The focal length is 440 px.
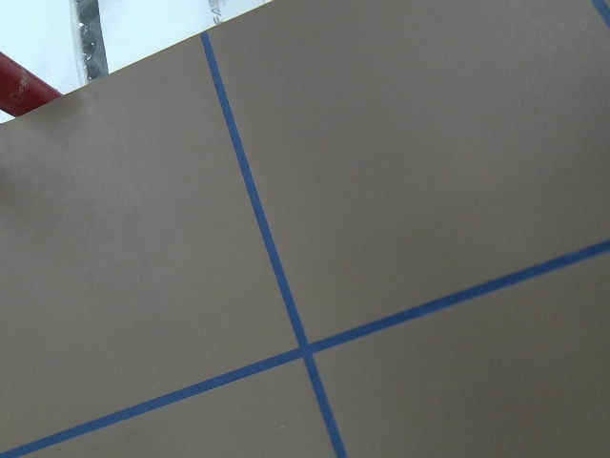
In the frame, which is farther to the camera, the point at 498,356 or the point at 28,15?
the point at 28,15

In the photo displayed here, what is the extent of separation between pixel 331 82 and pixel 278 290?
232 mm

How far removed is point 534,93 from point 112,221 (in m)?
0.47

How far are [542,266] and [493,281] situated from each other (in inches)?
1.79

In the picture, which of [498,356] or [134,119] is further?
[134,119]

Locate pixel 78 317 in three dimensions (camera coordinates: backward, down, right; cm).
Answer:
(-48.8, 9.4, -25.0)

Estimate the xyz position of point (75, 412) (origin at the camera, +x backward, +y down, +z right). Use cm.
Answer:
(-46.6, 19.1, -24.2)

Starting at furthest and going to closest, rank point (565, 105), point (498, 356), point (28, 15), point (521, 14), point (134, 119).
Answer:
point (28, 15), point (134, 119), point (521, 14), point (565, 105), point (498, 356)

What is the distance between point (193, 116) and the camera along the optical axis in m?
0.51

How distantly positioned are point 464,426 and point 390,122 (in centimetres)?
29.8

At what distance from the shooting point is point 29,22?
728mm

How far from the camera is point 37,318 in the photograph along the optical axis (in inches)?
19.58

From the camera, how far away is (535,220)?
412mm

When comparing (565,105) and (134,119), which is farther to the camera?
(134,119)

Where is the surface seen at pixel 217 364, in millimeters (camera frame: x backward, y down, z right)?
(-446, 134, -88)

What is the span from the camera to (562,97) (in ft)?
1.41

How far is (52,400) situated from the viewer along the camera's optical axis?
47.4cm

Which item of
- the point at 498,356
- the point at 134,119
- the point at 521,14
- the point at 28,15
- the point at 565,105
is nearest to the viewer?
the point at 498,356

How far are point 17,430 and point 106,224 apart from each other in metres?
0.24

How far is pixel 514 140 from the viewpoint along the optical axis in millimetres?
432

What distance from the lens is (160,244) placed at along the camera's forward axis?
485 millimetres

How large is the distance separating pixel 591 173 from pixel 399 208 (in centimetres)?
17.7

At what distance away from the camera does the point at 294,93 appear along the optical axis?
49.1 cm
